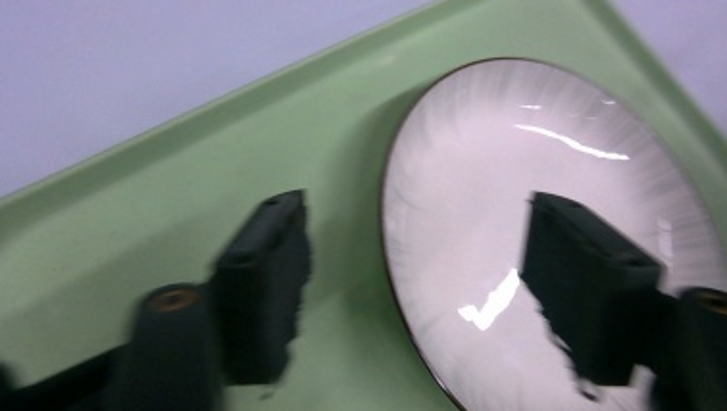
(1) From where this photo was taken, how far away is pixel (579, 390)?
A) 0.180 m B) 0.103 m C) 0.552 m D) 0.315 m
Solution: A
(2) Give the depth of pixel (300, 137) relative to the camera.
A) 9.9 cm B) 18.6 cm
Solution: B
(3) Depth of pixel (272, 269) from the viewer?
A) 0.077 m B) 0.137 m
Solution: A
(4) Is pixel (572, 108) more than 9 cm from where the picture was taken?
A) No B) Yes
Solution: B
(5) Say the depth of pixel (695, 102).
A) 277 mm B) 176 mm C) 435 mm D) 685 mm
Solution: A
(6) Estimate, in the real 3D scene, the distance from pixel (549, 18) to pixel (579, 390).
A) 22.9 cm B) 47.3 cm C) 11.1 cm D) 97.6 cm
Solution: A
